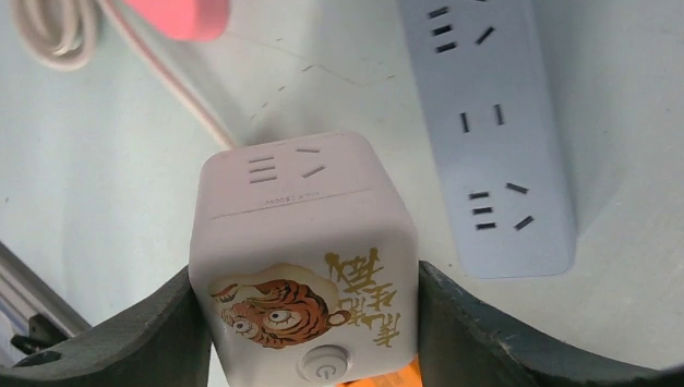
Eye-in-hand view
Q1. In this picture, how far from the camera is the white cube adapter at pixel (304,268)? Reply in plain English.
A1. 11.2 centimeters from the camera.

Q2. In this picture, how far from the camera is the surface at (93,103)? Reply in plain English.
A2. 33.6 centimeters from the camera.

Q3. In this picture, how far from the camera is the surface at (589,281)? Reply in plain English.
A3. 19.9 centimeters from the camera.

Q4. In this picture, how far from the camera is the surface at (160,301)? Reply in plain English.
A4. 10.2 centimeters from the camera.

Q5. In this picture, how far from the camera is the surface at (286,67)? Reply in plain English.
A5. 24.7 centimeters from the camera.

